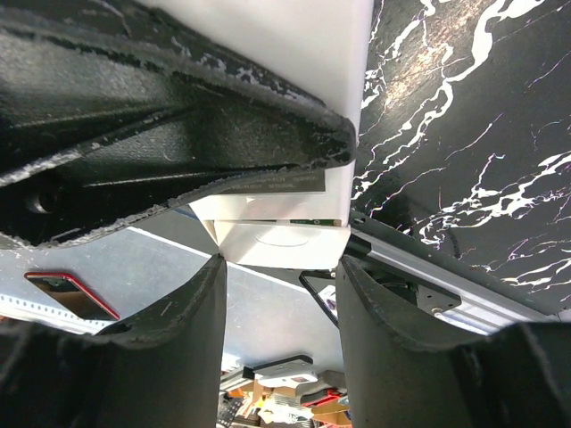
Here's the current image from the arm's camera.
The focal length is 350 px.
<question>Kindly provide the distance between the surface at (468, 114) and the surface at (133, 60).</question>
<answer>Approximately 266 mm.</answer>
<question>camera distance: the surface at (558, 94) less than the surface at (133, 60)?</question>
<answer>No</answer>
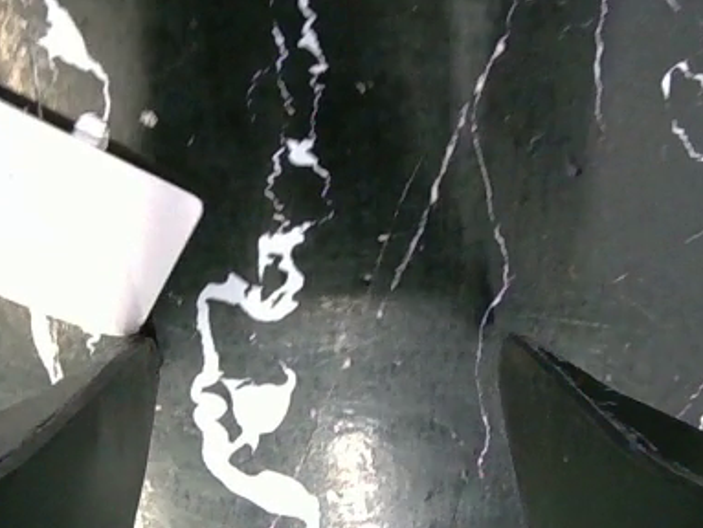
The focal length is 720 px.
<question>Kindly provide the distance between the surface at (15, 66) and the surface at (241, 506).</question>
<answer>Approximately 112 mm.</answer>
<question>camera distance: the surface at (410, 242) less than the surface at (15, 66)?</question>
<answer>No</answer>
